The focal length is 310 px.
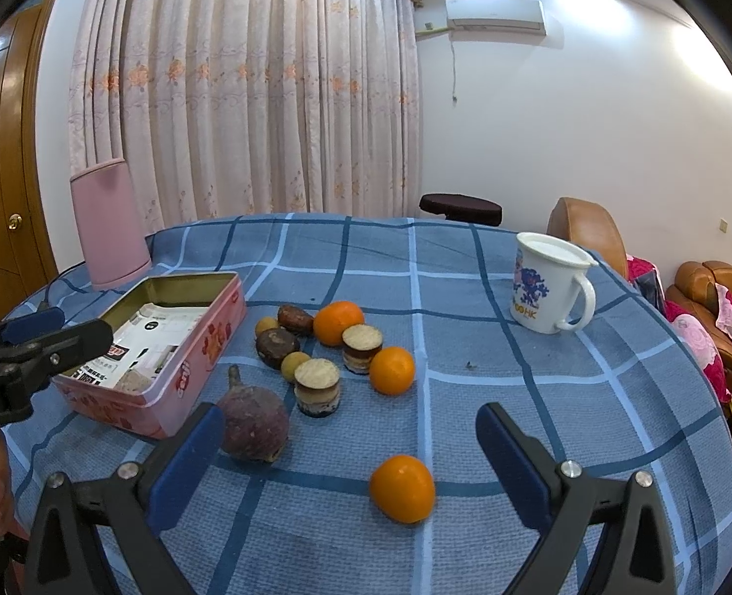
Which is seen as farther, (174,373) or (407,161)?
(407,161)

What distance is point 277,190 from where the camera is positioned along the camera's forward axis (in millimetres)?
1451

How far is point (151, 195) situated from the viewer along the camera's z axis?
0.90 m

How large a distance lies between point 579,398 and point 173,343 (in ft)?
1.32

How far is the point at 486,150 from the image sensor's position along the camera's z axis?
2.14 meters

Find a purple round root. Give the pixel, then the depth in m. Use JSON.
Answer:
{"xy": [254, 420], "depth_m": 0.151}

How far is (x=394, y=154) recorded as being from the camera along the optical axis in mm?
2134

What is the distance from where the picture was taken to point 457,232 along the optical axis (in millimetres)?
457

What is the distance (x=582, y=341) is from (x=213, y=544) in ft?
1.27

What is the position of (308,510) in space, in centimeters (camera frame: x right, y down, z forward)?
(-3.2, 12.2, 14.0)

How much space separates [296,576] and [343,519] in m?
0.04

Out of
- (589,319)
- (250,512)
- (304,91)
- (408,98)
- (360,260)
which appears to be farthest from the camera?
(408,98)

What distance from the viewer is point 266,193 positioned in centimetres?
138.2

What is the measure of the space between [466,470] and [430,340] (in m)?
0.14

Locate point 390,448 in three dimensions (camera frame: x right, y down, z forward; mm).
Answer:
(17, 100, 184)

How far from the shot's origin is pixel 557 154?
1.82 meters

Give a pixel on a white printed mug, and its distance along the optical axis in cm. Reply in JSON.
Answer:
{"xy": [550, 283], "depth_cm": 27.8}

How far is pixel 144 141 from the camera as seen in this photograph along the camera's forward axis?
78.8cm

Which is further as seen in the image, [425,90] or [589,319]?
[425,90]

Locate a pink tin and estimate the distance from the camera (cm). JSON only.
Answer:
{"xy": [199, 352], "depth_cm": 22.2}
